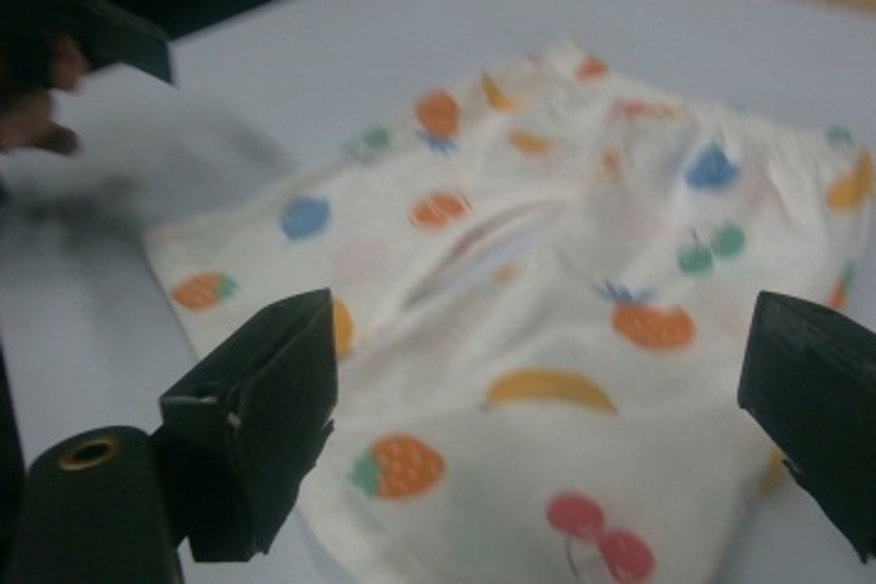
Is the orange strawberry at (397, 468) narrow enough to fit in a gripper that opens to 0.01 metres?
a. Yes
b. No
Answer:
b
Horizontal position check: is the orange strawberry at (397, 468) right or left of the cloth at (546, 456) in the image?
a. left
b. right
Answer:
a
